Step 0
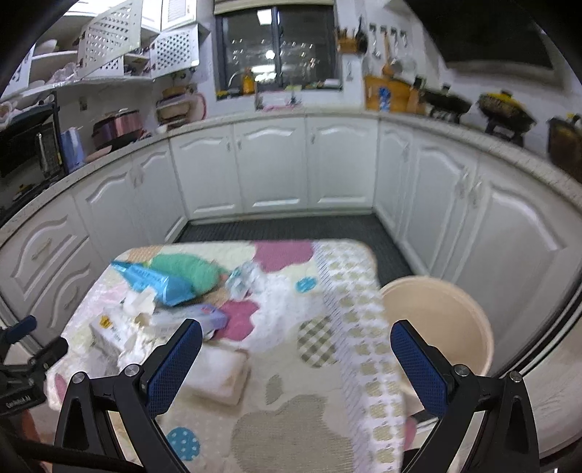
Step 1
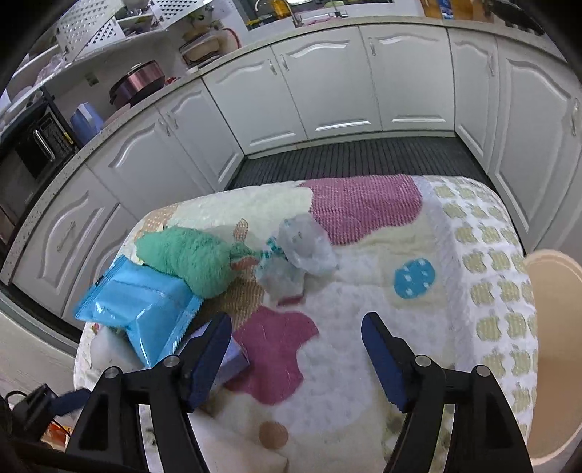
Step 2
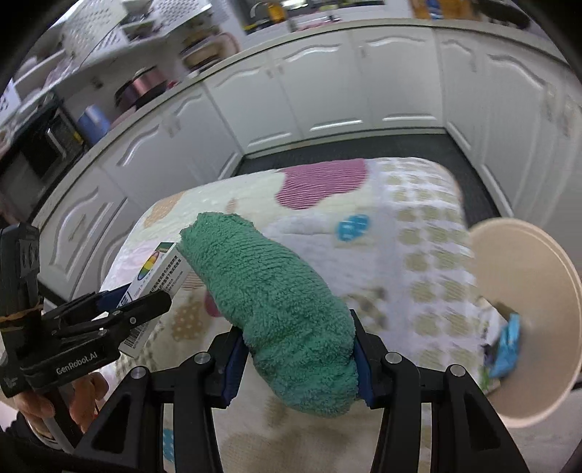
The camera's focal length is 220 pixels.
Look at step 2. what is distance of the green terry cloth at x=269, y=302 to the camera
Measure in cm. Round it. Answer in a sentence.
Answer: The distance between the lens and the green terry cloth at x=269, y=302 is 8cm.
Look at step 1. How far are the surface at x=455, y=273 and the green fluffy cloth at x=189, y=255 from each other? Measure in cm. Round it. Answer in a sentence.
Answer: A straight line from the surface at x=455, y=273 to the green fluffy cloth at x=189, y=255 would be 20cm long.
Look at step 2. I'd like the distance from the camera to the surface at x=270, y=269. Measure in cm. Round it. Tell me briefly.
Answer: The depth of the surface at x=270, y=269 is 9cm.
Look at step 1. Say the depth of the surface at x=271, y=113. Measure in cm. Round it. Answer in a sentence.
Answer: The distance from the camera to the surface at x=271, y=113 is 113cm.
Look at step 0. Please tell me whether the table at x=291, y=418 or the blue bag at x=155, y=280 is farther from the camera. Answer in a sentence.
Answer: In terms of distance to the camera, between the table at x=291, y=418 and the blue bag at x=155, y=280 the larger belongs to the blue bag.
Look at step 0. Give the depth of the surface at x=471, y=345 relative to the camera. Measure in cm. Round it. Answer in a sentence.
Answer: Relative to the camera, the surface at x=471, y=345 sits at a depth of 33cm.
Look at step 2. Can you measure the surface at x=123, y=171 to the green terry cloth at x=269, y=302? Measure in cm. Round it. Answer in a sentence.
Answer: The real-world distance between the surface at x=123, y=171 and the green terry cloth at x=269, y=302 is approximately 95cm.
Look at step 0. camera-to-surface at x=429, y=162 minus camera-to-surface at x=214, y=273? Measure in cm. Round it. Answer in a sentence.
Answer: The camera's distance to the surface at x=429, y=162 is greater than its distance to the surface at x=214, y=273 by 43cm.
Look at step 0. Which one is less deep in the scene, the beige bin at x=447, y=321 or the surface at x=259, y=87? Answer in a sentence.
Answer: Of the beige bin at x=447, y=321 and the surface at x=259, y=87, nearest the camera position is the beige bin at x=447, y=321.
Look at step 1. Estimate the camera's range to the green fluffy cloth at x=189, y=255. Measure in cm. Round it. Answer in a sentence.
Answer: The camera sees the green fluffy cloth at x=189, y=255 at a depth of 16cm.
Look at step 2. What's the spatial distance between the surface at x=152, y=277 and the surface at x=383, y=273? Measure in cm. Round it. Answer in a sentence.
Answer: Measured in 3D, the distance from the surface at x=152, y=277 to the surface at x=383, y=273 is 18cm.
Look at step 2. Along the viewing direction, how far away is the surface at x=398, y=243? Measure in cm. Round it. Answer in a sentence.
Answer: The surface at x=398, y=243 has a depth from the camera of 18cm.
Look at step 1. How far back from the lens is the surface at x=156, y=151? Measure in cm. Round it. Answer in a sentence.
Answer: The picture puts the surface at x=156, y=151 at a depth of 75cm.
